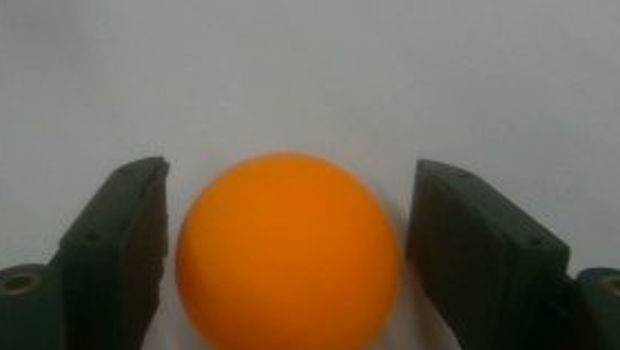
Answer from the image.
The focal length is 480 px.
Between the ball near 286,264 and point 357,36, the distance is 9cm.
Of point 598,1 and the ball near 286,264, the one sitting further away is point 598,1.
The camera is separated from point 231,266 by 8cm.
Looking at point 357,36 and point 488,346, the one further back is point 357,36.
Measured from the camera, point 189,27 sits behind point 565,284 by 7cm.
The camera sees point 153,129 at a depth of 13cm.
